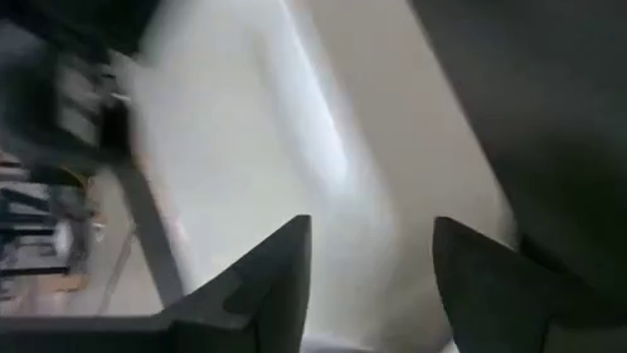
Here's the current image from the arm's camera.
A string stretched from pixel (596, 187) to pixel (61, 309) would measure 498.2cm.
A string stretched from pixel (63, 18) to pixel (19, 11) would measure 2.2cm.
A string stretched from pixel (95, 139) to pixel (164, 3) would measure 7.2cm.
